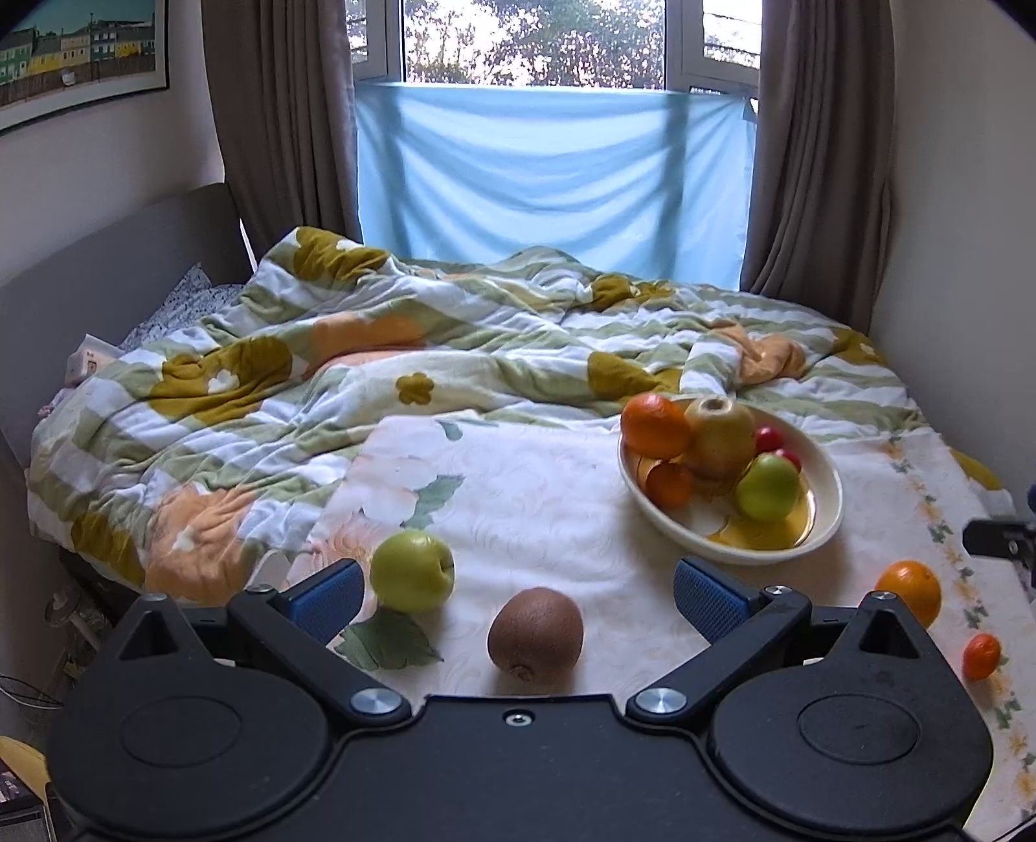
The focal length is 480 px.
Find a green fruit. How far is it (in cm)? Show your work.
Pixel: (412, 565)
Edge pixels: (412, 530), (412, 612)
Size in the image = 612 - 530 = 82 px
True size ≈ 5.1 cm
Depth = focal length * true size / size in the image = 480 * 5.1 / 82 = 29.9 cm
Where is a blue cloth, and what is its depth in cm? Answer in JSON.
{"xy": [638, 182], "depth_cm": 132.8}
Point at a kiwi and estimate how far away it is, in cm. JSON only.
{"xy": [534, 641], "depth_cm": 24.7}
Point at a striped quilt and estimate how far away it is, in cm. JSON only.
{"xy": [195, 463], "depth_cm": 69.3}
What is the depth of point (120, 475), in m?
0.644
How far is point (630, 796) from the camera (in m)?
0.045
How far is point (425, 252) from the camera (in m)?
1.556
